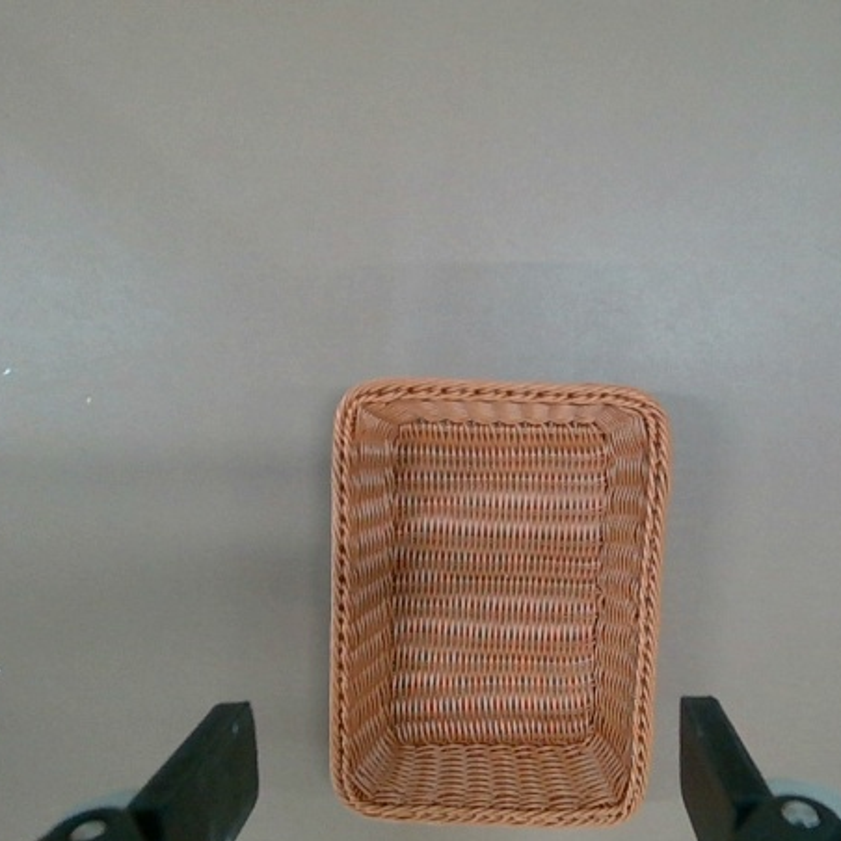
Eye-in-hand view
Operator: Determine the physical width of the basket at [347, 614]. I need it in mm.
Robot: ~242 mm
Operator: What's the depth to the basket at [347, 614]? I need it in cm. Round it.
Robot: ~54 cm
